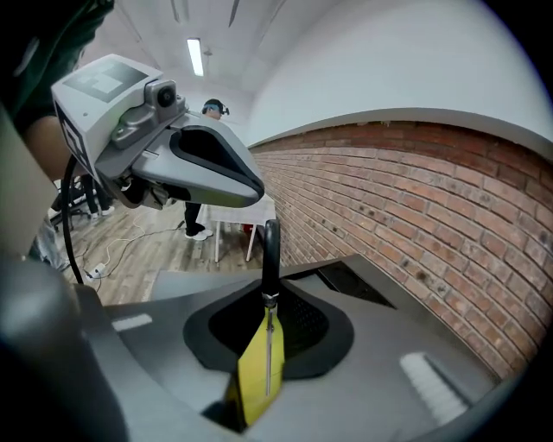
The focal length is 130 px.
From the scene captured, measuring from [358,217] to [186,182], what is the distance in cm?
78.2

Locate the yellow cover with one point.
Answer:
(258, 372)

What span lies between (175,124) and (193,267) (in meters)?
1.476

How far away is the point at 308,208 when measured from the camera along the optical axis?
106.3cm

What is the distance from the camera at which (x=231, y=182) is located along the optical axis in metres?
0.101

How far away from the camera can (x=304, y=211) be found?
1.105 m

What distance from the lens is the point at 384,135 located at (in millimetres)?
490

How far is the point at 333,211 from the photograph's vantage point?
0.817 meters

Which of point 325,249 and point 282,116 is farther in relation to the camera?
point 282,116

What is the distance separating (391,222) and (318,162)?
2.314ft

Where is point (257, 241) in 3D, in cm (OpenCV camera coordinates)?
(-25.2, 36.1, 200.6)

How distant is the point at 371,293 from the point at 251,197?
0.370 meters

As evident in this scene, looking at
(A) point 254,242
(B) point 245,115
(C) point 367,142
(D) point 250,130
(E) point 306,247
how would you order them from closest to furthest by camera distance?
(C) point 367,142 < (E) point 306,247 < (A) point 254,242 < (D) point 250,130 < (B) point 245,115

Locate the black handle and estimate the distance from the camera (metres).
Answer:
[270,250], 0.102 metres

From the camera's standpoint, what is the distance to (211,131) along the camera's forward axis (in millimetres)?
102

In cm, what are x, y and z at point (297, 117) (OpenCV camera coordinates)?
(21.9, -93.4, 103.1)

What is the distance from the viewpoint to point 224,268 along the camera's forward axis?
1.311 metres

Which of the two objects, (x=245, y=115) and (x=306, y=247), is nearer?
(x=306, y=247)

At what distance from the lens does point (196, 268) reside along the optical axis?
1.190 m
